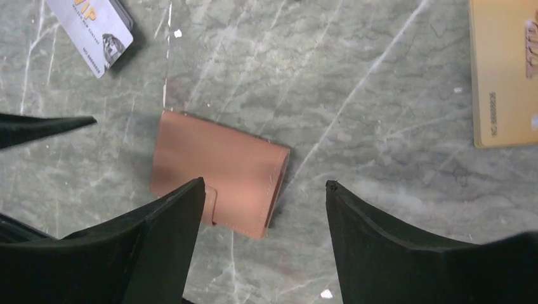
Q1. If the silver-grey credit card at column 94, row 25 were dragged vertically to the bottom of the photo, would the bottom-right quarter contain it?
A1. no

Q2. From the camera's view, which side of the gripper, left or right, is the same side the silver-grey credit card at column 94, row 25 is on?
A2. left

